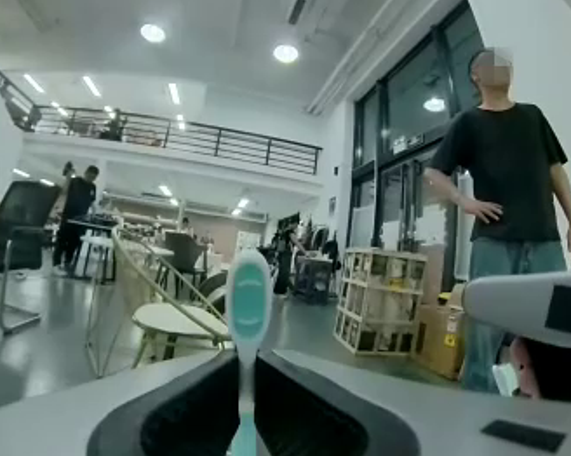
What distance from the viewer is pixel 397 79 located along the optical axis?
434.9 cm

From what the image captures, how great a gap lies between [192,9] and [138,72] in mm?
1976

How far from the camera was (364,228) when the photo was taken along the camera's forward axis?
487.4 centimetres

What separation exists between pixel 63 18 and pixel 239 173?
550.1 cm

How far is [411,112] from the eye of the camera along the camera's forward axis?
3960mm

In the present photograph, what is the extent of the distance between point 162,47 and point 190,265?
542.6 centimetres

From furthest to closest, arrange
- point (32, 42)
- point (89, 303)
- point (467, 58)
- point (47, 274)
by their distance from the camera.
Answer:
point (32, 42) → point (467, 58) → point (47, 274) → point (89, 303)

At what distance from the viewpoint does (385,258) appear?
214.6cm

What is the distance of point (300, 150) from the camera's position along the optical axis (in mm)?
6289

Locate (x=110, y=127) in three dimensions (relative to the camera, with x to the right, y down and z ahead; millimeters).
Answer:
(-3934, -2316, 4933)

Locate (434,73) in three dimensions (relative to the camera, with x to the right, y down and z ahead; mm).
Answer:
(2302, -2272, 3431)

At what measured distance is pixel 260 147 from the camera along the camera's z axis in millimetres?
5967

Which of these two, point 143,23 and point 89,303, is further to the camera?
point 143,23

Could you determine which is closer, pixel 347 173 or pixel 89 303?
pixel 89 303

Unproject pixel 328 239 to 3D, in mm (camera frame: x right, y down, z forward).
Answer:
(863, 229, 5326)

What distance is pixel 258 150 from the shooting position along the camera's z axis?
5.928 meters

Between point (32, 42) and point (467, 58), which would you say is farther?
point (32, 42)

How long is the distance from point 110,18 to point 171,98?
233.5 cm

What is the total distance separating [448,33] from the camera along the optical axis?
3121 mm

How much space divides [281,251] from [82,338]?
3.286m

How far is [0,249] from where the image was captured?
40.23 inches

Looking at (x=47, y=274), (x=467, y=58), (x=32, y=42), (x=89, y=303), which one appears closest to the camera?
(x=89, y=303)

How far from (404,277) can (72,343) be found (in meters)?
2.460
